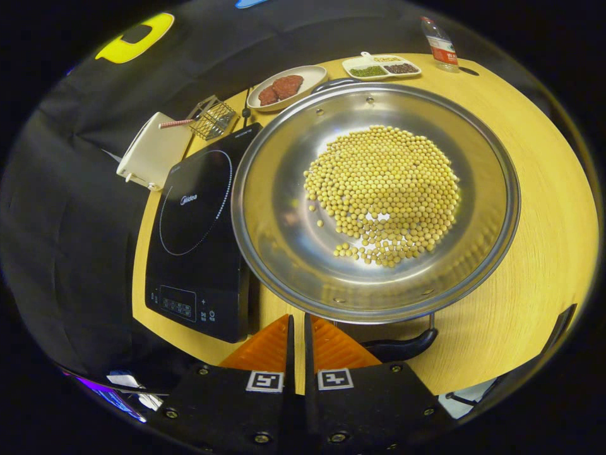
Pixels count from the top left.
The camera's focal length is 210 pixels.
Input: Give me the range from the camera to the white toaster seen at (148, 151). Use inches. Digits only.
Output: 13.9
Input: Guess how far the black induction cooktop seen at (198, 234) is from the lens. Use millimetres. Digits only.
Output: 259
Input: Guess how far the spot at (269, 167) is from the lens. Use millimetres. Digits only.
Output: 227
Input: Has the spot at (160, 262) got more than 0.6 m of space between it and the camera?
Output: No.
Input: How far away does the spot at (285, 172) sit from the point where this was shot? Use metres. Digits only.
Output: 0.235
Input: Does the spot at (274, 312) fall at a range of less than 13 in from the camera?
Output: Yes.
